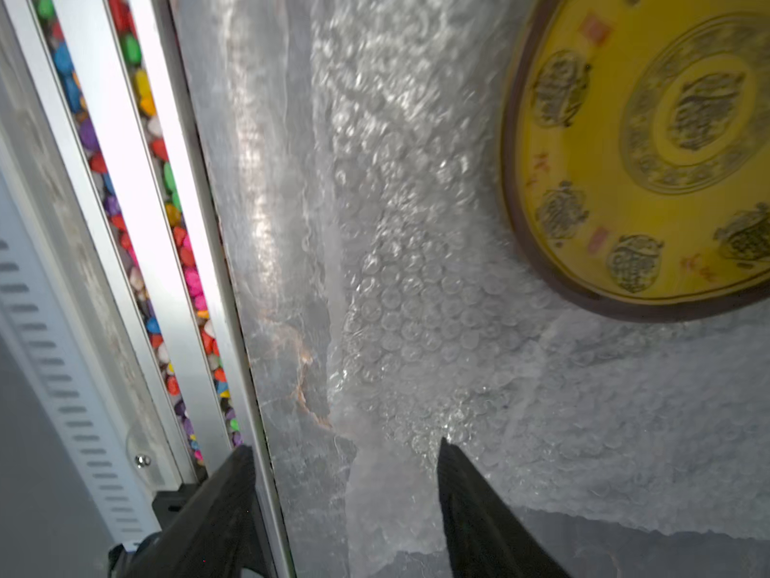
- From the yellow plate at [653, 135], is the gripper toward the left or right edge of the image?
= left
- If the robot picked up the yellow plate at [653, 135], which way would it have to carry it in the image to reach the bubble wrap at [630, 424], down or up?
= down
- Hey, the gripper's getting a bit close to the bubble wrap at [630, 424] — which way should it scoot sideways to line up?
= right
